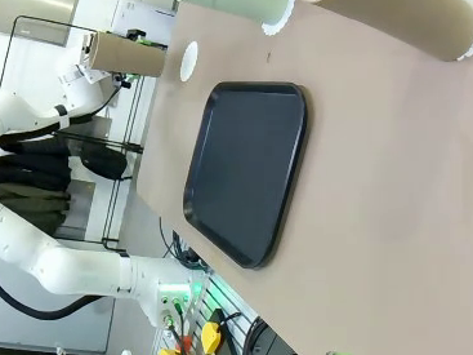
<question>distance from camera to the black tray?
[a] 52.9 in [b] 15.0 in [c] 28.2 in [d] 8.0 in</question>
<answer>[c]</answer>
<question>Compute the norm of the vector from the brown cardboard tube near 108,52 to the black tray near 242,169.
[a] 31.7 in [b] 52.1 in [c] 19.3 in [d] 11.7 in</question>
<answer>[c]</answer>
